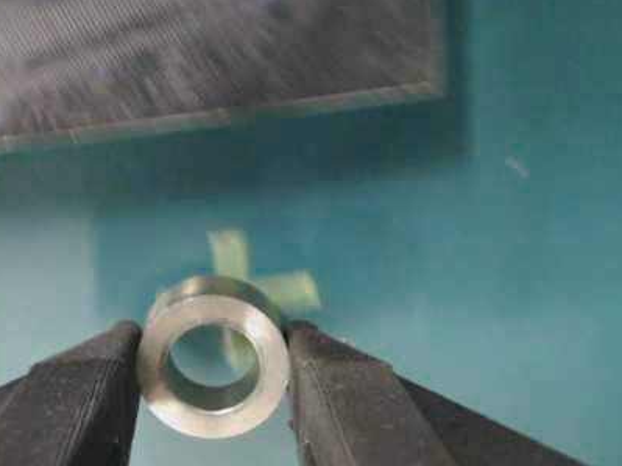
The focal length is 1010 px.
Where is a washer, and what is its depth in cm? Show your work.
Position in the image: (215, 412)
Opposite edges: (213, 276), (213, 438)
Size in the image = 438 - 276 = 162 px
Actual size ≈ 2.5 cm
Distance from the camera = focal length · actual size / size in the image = 1010 · 2.5 / 162 = 15.6 cm
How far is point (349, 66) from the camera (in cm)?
13.3
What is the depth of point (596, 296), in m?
0.175
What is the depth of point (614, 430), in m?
0.186
